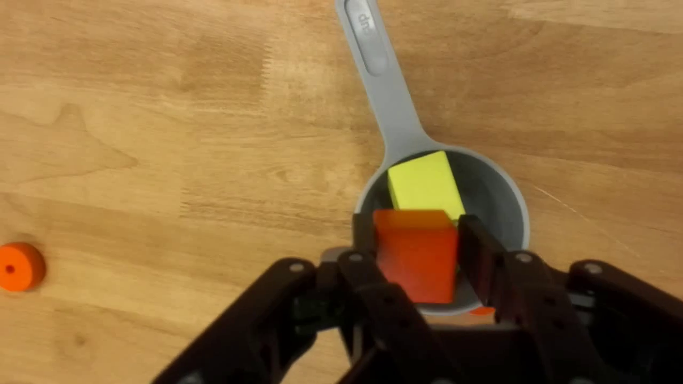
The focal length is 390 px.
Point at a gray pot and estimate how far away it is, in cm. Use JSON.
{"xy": [493, 198], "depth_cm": 22.5}
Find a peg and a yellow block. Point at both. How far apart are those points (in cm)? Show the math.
Peg: pixel (21, 266), depth: about 28.5 cm
Yellow block: pixel (427, 183), depth: about 18.9 cm
Difference in the image plane: about 28.1 cm
Depth difference = 28.5 - 18.9 = 9.6 cm
Total distance = sqrt(difference in the image plane^2 + depth difference^2) = sqrt(28.1^2 + 9.6^2) = 29.7 cm
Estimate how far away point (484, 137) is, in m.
0.24
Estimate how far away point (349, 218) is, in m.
0.26
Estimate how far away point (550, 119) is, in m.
0.23
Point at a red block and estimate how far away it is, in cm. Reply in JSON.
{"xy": [419, 266], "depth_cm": 16.0}
